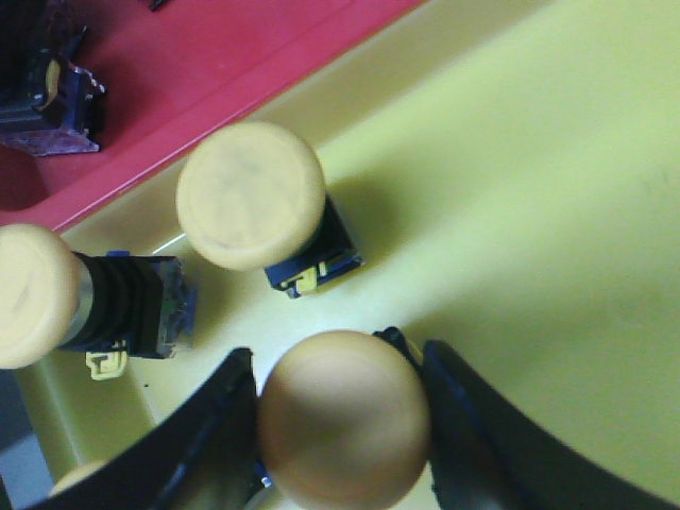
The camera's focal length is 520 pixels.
To line up with the yellow tray at pixel (x=494, y=138), the gripper should sidestep right.
The side of the image the red tray at pixel (x=185, y=68) must move toward to reach the yellow tray at pixel (x=494, y=138) is the right.
